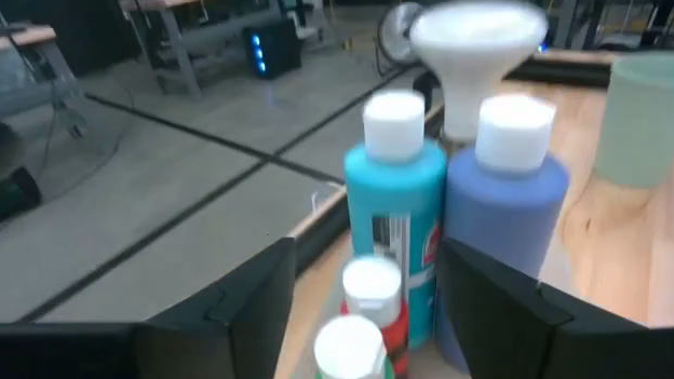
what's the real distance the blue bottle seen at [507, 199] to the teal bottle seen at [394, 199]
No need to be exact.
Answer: 5 centimetres.
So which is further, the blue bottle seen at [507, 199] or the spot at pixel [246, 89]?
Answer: The spot at pixel [246, 89].
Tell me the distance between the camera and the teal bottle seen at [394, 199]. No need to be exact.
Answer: 16 centimetres.
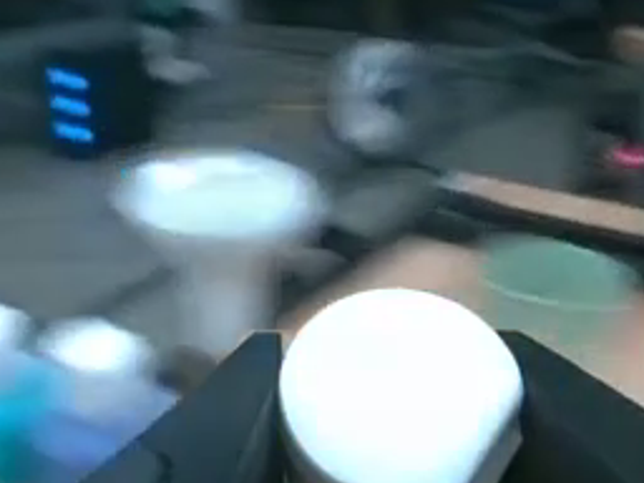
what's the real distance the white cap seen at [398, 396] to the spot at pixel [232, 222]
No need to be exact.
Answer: 29 centimetres.
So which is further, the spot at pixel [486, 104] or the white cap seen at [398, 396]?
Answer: The spot at pixel [486, 104].
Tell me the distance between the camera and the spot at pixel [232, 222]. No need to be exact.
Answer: 37 centimetres.
